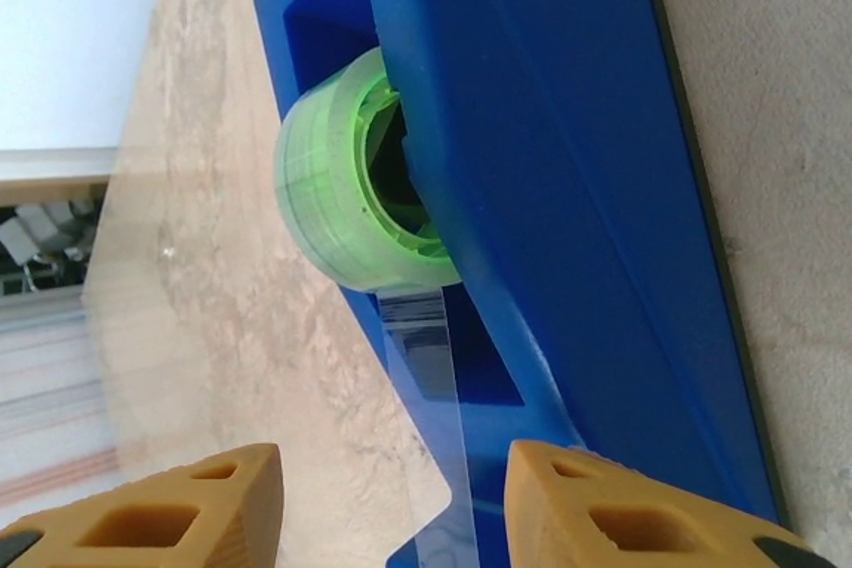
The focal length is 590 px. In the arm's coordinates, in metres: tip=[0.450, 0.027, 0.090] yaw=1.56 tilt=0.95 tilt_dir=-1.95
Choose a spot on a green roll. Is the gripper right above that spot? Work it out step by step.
Green roll: at (345, 195)
Spot straight below the gripper: (502, 425)
Offset right in the picture: about -0.012 m
Offset up in the picture: about 0.044 m
Picture right, in the arm's axes = (cos(yaw), sin(yaw)) = (cos(1.56), sin(1.56)) = (0.011, 1.000)
Picture up, in the arm's axes = (-sin(yaw), cos(yaw)) = (-1.000, 0.011)
Move = offset right * picture right + offset up * picture up = -0.012 * (0.011, 1.000) + 0.044 * (-1.000, 0.011) = (-0.044, -0.012) m
New position = tip + move = (0.450, 0.027) + (-0.044, -0.012) = (0.406, 0.015) m
Length of the move = sqrt((-0.044)^2 + (-0.012)^2) = 0.046 m
Lined up (within 0.02 m)? 0.046 >= 0.02, so no
